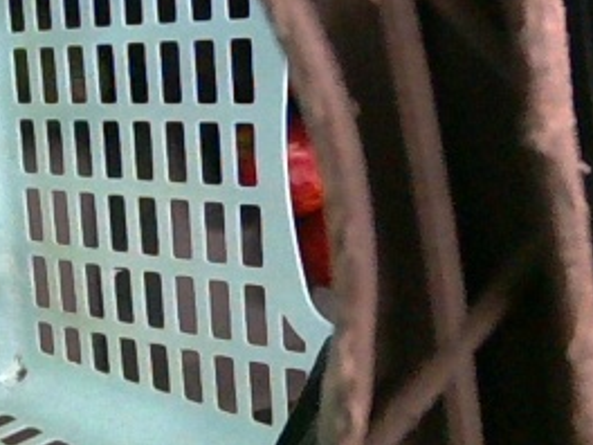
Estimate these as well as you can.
[request] Need depth of the spot at pixel (223, 261) from the camera.
Options: 29.5 centimetres | 8.5 centimetres | 15.9 centimetres
[reply] 29.5 centimetres
[request] How much farther off is the spot at pixel (102, 333) than the spot at pixel (261, 234)?
Options: 5.3 centimetres | 8.2 centimetres
[reply] 5.3 centimetres
[request] Please identify which of the spot at pixel (70, 329) and the spot at pixel (284, 221) is nearest the camera.
Options: the spot at pixel (70, 329) | the spot at pixel (284, 221)
[reply] the spot at pixel (284, 221)
[request] depth from camera for the spot at pixel (281, 212)
Options: 27.4 centimetres | 9.9 centimetres | 16.5 centimetres | 6.0 centimetres
[reply] 27.4 centimetres
[request] the spot at pixel (158, 291) further than 77 centimetres from cam
Options: Yes | No
[reply] No
